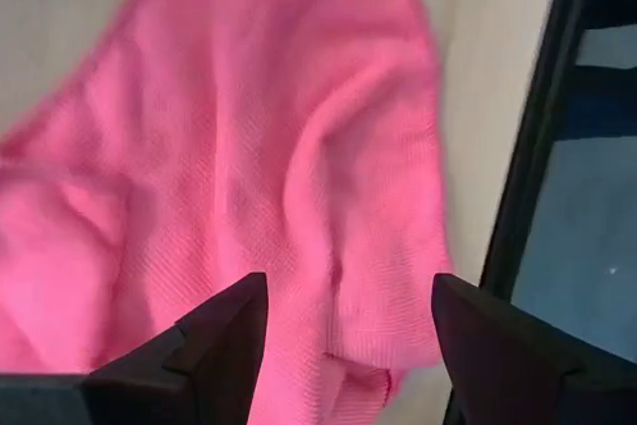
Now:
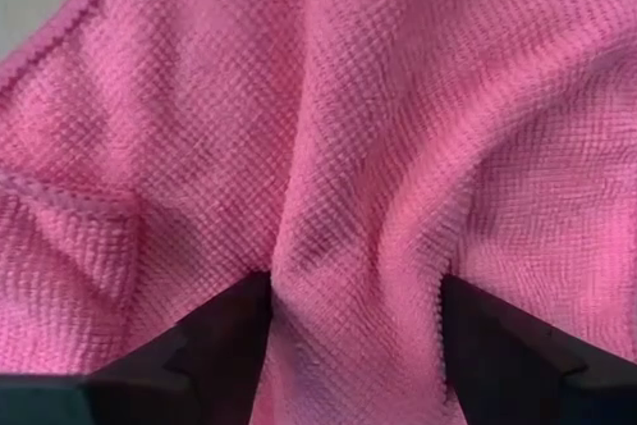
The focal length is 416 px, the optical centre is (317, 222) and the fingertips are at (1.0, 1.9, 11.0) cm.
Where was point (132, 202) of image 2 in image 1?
[121, 183]
